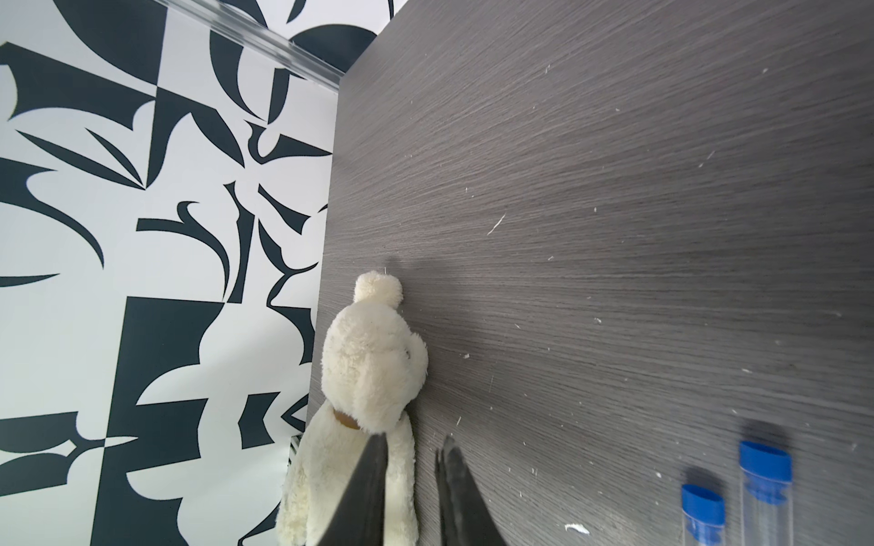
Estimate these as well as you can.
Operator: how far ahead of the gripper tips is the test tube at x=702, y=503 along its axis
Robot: Roughly 24 millimetres ahead of the tips.
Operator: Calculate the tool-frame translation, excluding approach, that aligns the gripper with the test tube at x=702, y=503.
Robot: Move the gripper 134 millimetres to the right and 69 millimetres down.
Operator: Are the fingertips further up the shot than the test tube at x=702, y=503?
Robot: Yes.
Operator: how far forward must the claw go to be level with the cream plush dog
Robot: Looks like 144 millimetres.
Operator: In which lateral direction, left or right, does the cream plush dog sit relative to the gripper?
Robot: Pretty sure it's left.
